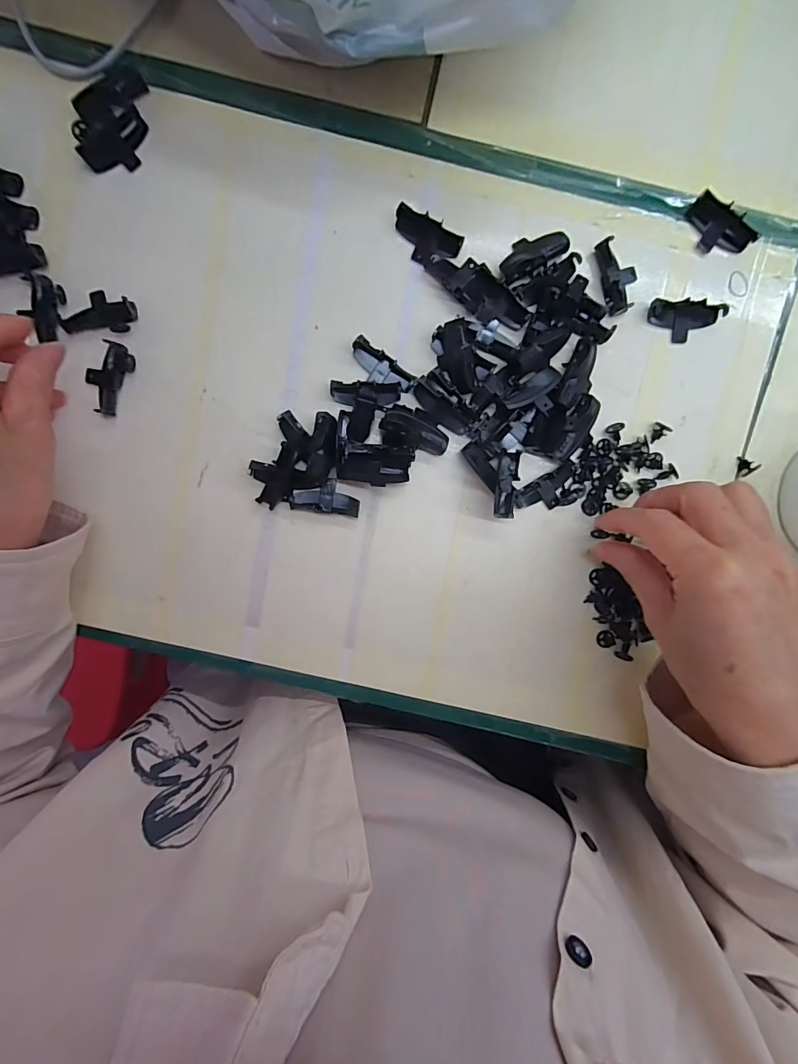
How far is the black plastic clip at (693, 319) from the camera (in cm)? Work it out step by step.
Edge pixels: (647, 313), (728, 313)
True size ≈ 4.9 cm
Size in pixels = 728 - 647 = 81 px
Focal length ≈ 440 px
Depth = focal length * true size / size in pixels = 440 * 4.9 / 81 = 26.6 cm
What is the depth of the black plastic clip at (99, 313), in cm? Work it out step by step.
Edge pixels: (60, 319), (138, 317)
True size ≈ 4.6 cm
Size in pixels = sqrt((138 - 60)^2 + (319 - 317)^2) = 78 px
Depth = focal length * true size / size in pixels = 440 * 4.6 / 78 = 25.9 cm
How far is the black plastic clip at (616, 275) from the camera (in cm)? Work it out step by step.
Edge pixels: (606, 237), (625, 312)
True size ≈ 4.6 cm
Size in pixels = sqrt((625 - 606)^2 + (312 - 237)^2) = 77 px
Depth = focal length * true size / size in pixels = 440 * 4.6 / 77 = 26.3 cm
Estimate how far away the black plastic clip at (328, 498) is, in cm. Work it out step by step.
Edge pixels: (288, 498), (359, 507)
True size ≈ 4.4 cm
Size in pixels = sqrt((359 - 288)^2 + (507 - 498)^2) = 72 px
Depth = focal length * true size / size in pixels = 440 * 4.4 / 72 = 26.9 cm
